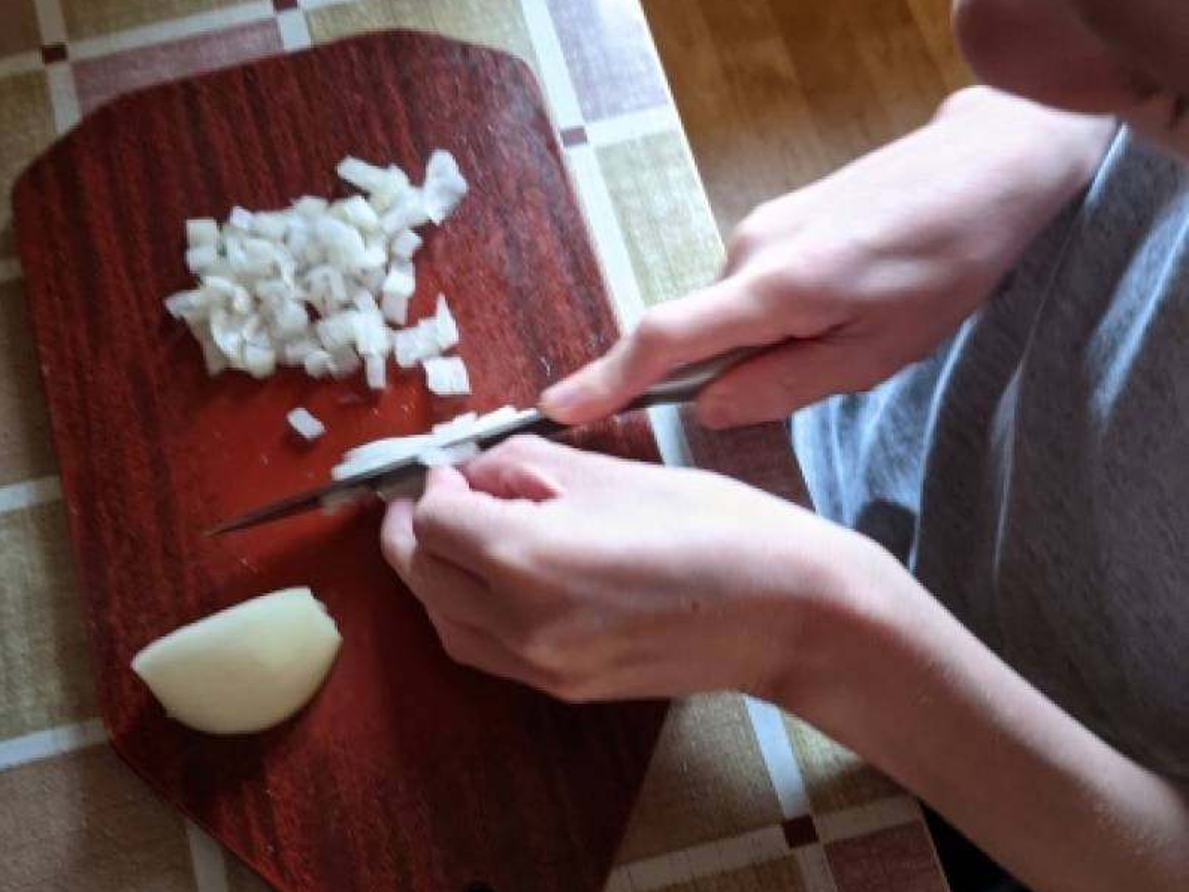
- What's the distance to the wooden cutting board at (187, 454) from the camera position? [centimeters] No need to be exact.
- Roughly 78 cm from the viewpoint.
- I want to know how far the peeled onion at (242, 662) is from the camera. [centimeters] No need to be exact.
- 74 cm from the camera.
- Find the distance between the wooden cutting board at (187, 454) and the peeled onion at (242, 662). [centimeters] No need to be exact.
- It comes to 9 cm.
